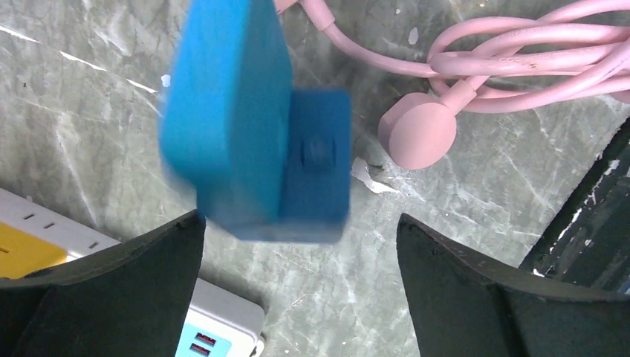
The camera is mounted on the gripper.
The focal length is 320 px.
- The white power strip — left of the gripper or not?
= Yes.
- Give me the depth of the white power strip. Answer in centimeters. Round it. Leave out the unit.
= 20
